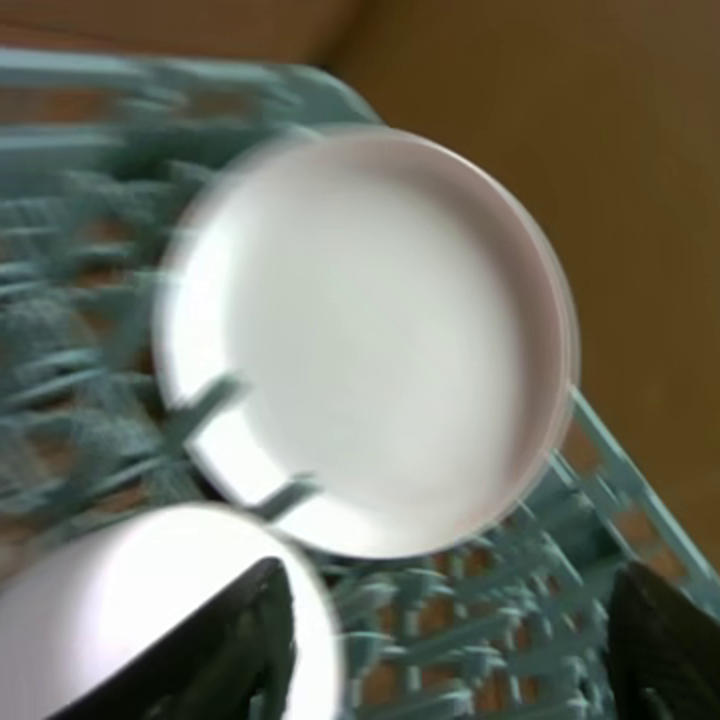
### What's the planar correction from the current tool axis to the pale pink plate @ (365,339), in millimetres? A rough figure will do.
left 44 and down 59

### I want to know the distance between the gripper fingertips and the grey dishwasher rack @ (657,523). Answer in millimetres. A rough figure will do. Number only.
356

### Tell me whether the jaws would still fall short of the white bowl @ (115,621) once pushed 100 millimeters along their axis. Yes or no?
no

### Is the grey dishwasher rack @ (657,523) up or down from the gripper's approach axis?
down

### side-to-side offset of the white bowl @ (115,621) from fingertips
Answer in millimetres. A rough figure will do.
left 95

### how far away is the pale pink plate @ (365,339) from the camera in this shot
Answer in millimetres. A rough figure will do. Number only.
334

